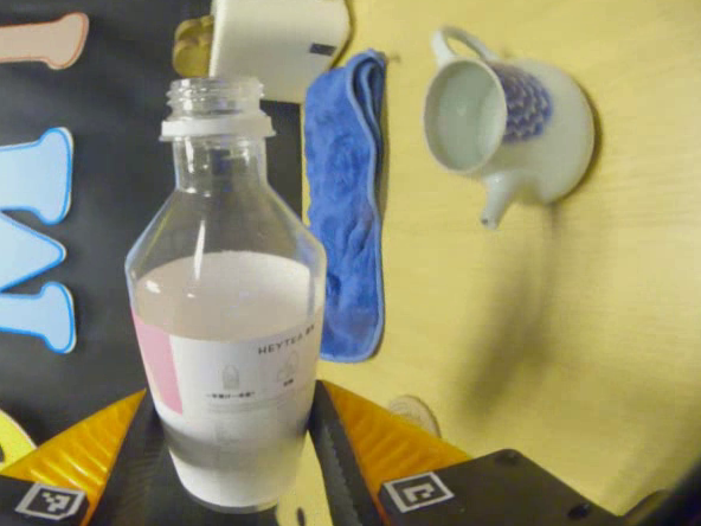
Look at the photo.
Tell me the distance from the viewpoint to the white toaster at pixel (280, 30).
35.1cm

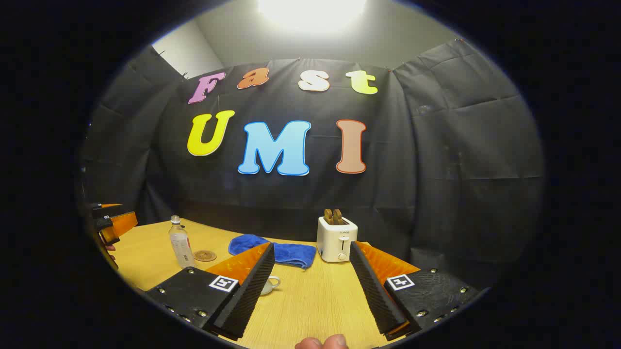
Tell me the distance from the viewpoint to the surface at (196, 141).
70.6cm

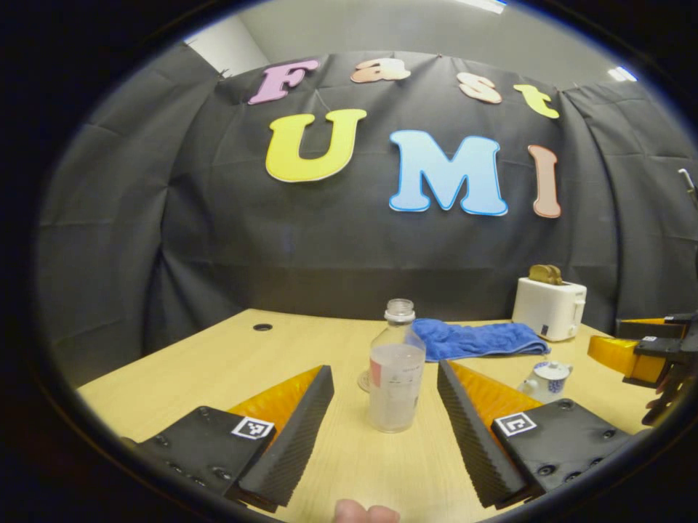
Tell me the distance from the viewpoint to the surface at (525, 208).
60.0cm

